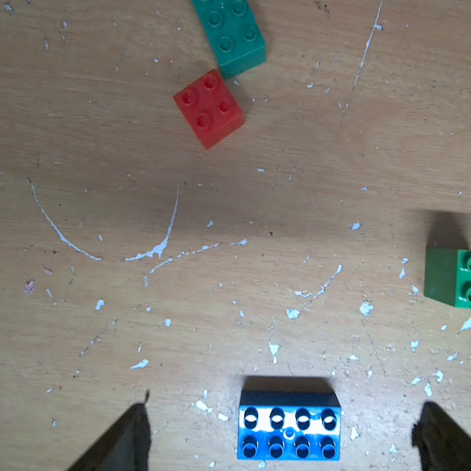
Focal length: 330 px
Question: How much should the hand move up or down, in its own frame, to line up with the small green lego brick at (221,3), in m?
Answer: Up by 0.114 m.

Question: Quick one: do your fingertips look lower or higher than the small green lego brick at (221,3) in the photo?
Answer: Lower.

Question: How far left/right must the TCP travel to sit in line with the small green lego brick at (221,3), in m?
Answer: Left by 0.033 m.

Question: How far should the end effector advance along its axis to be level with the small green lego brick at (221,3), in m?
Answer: ~0.181 m.

